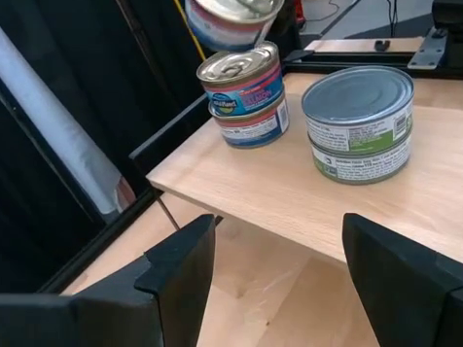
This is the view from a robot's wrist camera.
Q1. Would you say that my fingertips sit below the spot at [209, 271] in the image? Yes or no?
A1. no

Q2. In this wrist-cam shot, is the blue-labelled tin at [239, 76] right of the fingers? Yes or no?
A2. no

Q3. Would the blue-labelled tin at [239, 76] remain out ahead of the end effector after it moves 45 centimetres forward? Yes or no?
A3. no

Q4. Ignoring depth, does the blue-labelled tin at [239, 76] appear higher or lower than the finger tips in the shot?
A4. higher

